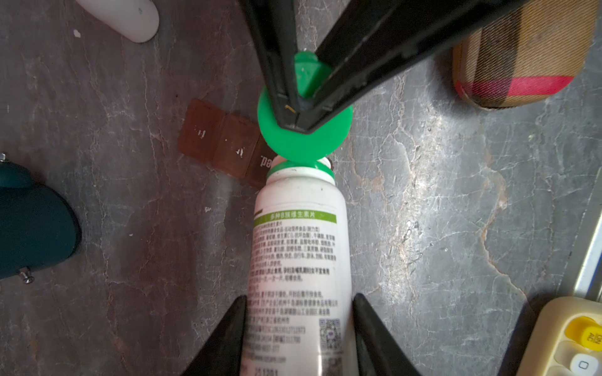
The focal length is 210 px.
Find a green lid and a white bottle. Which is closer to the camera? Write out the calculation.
Green lid: at (299, 148), depth ~ 9.8 cm
White bottle: at (299, 333), depth ~ 7.1 cm
Depths: 7.1 < 9.8
Closer to the camera: white bottle
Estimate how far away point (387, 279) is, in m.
0.17
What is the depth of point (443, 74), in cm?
15.5
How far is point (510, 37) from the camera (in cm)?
12.1
